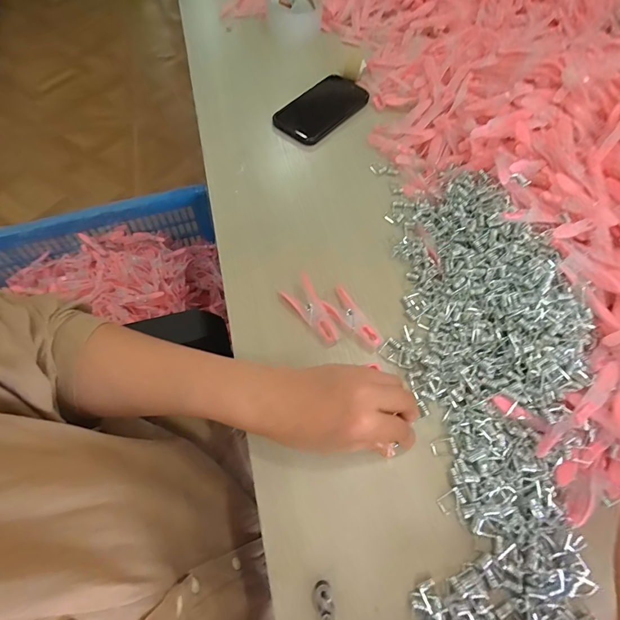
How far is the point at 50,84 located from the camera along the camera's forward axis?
1618 millimetres

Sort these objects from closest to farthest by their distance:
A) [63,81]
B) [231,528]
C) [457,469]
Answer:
[457,469] < [231,528] < [63,81]

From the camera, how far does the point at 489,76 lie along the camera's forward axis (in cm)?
51.2

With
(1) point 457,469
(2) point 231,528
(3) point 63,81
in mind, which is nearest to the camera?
(1) point 457,469

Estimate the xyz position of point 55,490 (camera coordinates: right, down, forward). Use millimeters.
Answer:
(-138, 98, 198)

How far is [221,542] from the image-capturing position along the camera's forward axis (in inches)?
13.91

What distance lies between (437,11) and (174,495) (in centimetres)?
85.7

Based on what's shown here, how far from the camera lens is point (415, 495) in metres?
0.309

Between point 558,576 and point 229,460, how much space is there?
33.9cm

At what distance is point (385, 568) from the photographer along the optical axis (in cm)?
28.3

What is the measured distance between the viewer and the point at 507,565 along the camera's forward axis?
0.933 ft

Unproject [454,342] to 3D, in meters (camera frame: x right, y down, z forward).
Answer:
(0.146, 0.033, 0.368)

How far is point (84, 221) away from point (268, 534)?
0.819 meters

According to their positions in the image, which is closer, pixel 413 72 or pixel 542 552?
pixel 542 552

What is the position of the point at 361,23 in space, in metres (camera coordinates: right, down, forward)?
(0.094, -0.524, 0.667)

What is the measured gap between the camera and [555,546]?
0.289m

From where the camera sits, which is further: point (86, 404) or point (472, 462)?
point (472, 462)

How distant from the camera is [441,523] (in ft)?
0.983

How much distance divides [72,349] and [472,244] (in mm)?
401

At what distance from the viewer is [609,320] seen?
368 millimetres

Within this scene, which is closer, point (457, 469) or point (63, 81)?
point (457, 469)

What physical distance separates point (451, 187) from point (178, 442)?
1.410 ft

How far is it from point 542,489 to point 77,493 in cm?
34.8
